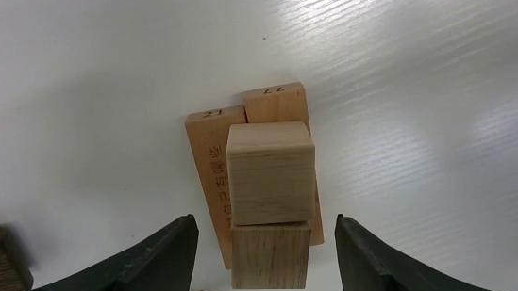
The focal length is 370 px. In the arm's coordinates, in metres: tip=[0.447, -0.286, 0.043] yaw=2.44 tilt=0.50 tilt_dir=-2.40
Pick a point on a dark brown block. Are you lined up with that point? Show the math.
Dark brown block: at (4, 274)
Where the gripper would land: (264, 222)
Error right in the picture ≈ -0.119 m
Error up in the picture ≈ -0.030 m
Picture right, in the arm's axes = (cos(yaw), sin(yaw)) = (cos(2.44), sin(2.44)) = (-0.764, 0.645)
Picture up, in the arm's axes = (-sin(yaw), cos(yaw)) = (-0.645, -0.764)
Move = error right * picture right + error up * picture up = -0.119 * (-0.764, 0.645) + (-0.030) * (-0.645, -0.764) = (0.110, -0.054) m
Target = tip + move = (0.447, -0.286) + (0.110, -0.054) = (0.557, -0.340) m
Length of the move = sqrt(0.110^2 + (-0.054)^2) = 0.123 m
Lined up (within 0.02 m)? 0.123 >= 0.02, so no
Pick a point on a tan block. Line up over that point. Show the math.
Tan block: at (270, 251)
Where the gripper would land: (264, 222)
Error right in the picture ≈ 0.002 m
Error up in the picture ≈ -0.005 m
Picture right, in the arm's axes = (cos(yaw), sin(yaw)) = (cos(2.44), sin(2.44)) = (-0.764, 0.645)
Picture up, in the arm's axes = (-sin(yaw), cos(yaw)) = (-0.645, -0.764)
Move = error right * picture right + error up * picture up = 0.002 * (-0.764, 0.645) + (-0.005) * (-0.645, -0.764) = (0.002, 0.005) m
Target = tip + move = (0.447, -0.286) + (0.002, 0.005) = (0.449, -0.281) m
Length of the move = sqrt(0.002^2 + 0.005^2) = 0.005 m
Lined up already (within 0.02 m)? 0.005 < 0.02, so yes
